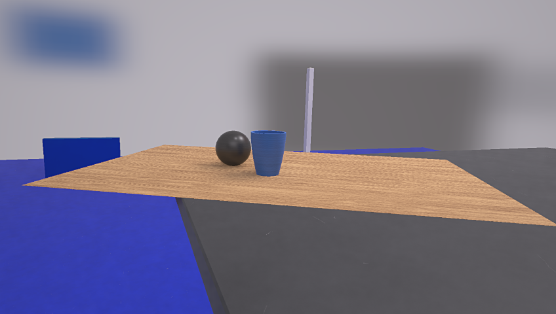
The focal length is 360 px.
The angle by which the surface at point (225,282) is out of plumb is 90°.
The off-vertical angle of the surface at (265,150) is 7°.
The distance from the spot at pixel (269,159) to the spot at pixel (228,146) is 9.5 cm.
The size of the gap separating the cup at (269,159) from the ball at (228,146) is 3.1 cm.
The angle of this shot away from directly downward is 80°.
